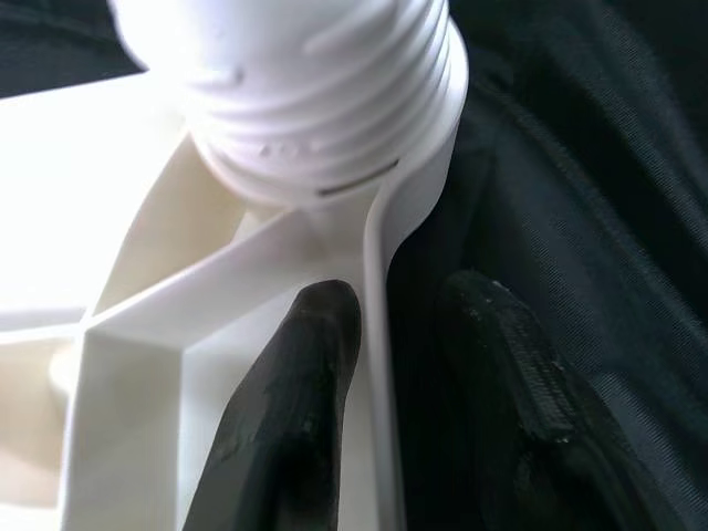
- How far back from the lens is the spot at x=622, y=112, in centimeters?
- roughly 11.3 centimeters
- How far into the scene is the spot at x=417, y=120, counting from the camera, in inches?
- roughly 3.2 inches
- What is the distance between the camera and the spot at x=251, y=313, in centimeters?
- roughly 12.8 centimeters
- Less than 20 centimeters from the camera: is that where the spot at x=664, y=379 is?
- yes
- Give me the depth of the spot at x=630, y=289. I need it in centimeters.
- roughly 10.4 centimeters
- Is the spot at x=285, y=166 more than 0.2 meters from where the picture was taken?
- no
